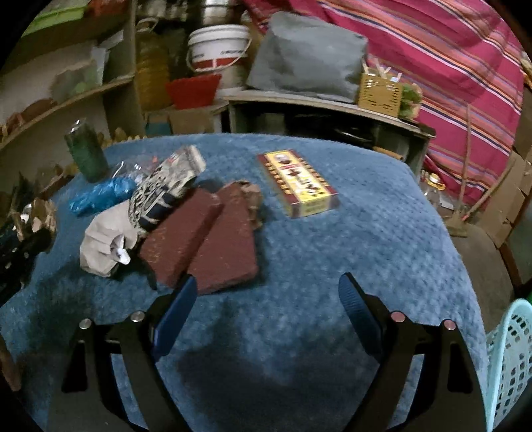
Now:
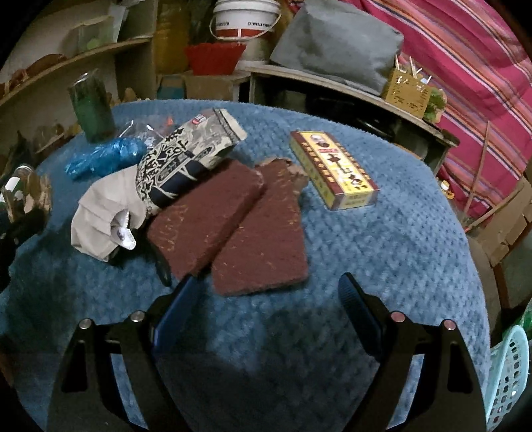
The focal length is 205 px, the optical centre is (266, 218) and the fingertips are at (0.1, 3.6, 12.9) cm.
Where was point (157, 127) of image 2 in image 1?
[145, 165]
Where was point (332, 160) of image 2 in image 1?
[292, 174]
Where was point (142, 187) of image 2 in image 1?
[133, 217]
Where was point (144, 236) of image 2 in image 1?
[137, 255]
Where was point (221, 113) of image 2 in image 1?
[190, 149]
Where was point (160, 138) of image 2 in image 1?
[146, 175]
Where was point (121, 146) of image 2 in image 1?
[115, 185]
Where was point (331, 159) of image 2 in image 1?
[291, 174]
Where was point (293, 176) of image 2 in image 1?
[247, 194]
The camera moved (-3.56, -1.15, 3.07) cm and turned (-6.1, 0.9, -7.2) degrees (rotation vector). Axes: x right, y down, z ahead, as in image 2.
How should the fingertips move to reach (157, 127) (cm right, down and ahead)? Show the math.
Same point in image 1: (145, 165)
Lens distortion: too large to triangulate
Estimated depth ≈ 22.7 cm
Right of the camera ≈ -14.7 cm
Down from the camera ≈ -12.2 cm
From the fingertips = (right, down, depth) - fingertips = (-14.7, -12.2, 22.7) - (0.1, 3.6, 12.9) = (-14.8, -15.8, 9.8) cm
Between the fingers? no
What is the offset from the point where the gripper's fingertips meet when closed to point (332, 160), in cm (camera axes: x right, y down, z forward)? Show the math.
Same point in image 1: (292, 174)
Lens distortion: too large to triangulate
Estimated depth ≈ 20.7 cm
Right of the camera ≈ 7.1 cm
Down from the camera ≈ -6.2 cm
From the fingertips = (right, down, depth) - fingertips = (7.1, -6.2, 20.7) - (0.1, 3.6, 12.9) = (7.0, -9.8, 7.8) cm
Between the fingers? no
